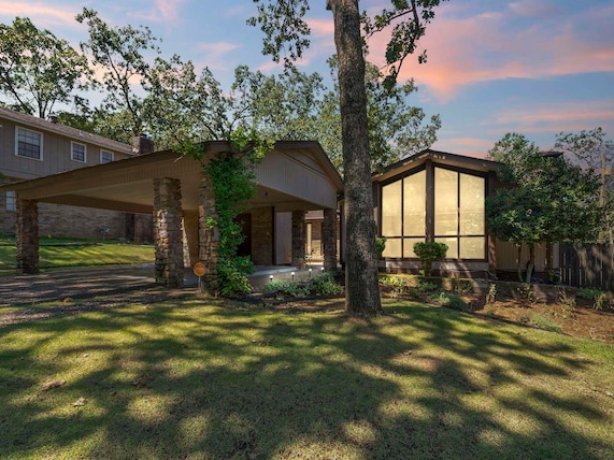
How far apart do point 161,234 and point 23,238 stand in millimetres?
7637

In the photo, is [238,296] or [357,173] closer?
[357,173]

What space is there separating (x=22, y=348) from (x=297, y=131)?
26792mm

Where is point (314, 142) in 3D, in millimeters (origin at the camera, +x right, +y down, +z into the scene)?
(274, -3040, 11168)

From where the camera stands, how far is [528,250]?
12525 millimetres

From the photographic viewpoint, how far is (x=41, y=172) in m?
20.0

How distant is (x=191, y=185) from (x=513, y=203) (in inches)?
439

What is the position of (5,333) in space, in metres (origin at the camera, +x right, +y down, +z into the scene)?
(-4.34, 1.50, 4.77)

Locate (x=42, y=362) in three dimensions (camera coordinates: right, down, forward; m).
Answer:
(-3.19, 1.60, 3.97)

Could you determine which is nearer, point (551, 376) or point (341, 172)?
point (551, 376)

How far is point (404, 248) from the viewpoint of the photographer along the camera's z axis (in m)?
14.7

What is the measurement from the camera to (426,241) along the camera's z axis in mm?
13636

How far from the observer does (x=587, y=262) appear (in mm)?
11219

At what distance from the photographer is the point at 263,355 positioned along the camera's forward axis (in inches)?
174

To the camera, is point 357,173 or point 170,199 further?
point 170,199

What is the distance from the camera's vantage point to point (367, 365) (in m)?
4.14

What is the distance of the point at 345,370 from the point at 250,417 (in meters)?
1.39

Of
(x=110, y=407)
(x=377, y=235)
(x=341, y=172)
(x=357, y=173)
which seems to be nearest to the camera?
(x=110, y=407)

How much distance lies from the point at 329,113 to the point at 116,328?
73.0 ft

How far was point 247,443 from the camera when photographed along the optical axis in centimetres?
278

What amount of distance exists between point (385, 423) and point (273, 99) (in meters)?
30.1

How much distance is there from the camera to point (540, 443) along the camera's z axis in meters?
2.80

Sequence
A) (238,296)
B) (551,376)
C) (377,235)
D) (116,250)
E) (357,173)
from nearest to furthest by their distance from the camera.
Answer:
1. (551,376)
2. (357,173)
3. (238,296)
4. (377,235)
5. (116,250)
